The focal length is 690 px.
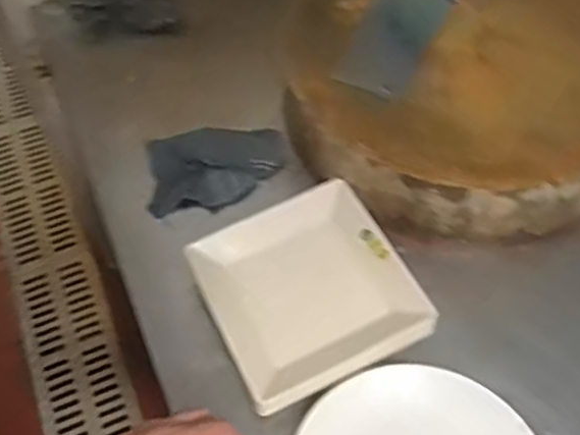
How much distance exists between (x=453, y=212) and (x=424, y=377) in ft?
0.541

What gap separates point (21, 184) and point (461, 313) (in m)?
1.508

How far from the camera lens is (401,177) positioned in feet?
2.309

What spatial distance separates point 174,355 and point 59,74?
574mm

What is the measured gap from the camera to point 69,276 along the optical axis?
5.836ft

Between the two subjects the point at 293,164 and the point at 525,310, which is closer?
the point at 525,310

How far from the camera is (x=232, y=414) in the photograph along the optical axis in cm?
69.0

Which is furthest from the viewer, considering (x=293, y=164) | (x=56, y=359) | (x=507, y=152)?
(x=56, y=359)

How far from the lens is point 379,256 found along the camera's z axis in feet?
2.321

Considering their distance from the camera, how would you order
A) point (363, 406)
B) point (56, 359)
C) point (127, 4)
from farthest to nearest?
point (56, 359)
point (127, 4)
point (363, 406)

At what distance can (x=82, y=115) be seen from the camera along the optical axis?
41.31 inches

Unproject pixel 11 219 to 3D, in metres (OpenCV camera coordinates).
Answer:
(-0.748, 0.005, 1.848)

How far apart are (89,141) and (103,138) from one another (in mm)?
54

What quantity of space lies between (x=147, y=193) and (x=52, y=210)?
3.730 ft

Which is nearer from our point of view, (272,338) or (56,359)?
(272,338)

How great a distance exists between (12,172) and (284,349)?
1.532 metres

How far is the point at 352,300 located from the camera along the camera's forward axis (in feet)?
2.277

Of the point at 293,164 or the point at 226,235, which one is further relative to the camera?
the point at 293,164

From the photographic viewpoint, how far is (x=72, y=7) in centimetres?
104.8

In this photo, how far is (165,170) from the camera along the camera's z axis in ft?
2.660

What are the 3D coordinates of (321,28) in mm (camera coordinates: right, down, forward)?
(39, -236, 853)

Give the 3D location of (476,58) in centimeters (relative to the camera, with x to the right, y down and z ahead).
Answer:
(21.2, -18.1, 78.4)

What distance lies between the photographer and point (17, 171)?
6.379ft
